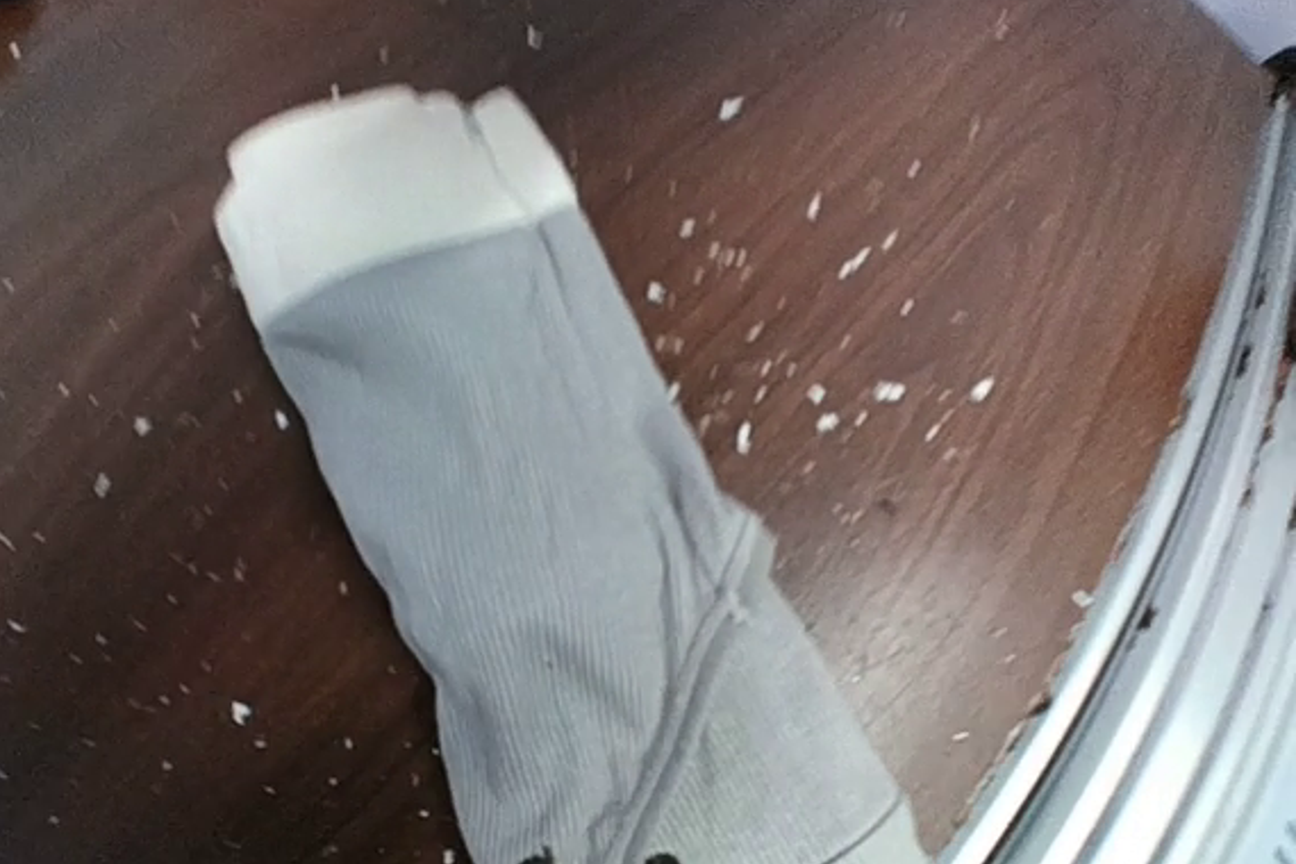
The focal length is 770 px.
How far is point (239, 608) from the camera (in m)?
0.169
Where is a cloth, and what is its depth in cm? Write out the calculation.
Position in the image: (637, 694)
Opposite edges: (395, 617), (703, 460)
Size in the image = √((703 - 395)² + (617 - 460)²) = 346 px
Physical size ≈ 7.5 cm
Distance = focal length × physical size / size in the image = 770 × 7.5 / 346 = 16.7 cm
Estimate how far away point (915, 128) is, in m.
0.228
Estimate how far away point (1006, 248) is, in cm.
21.9
